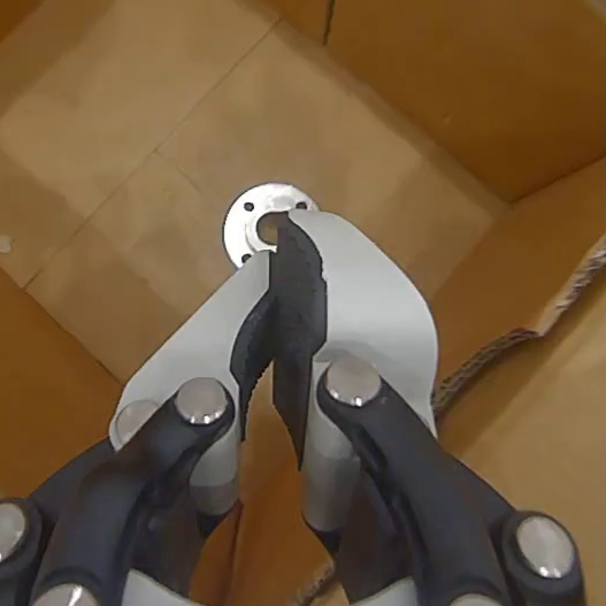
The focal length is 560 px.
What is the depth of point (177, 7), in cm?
32.8
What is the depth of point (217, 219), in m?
0.316
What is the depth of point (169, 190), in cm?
31.8
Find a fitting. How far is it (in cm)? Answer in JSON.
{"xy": [259, 217], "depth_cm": 30.7}
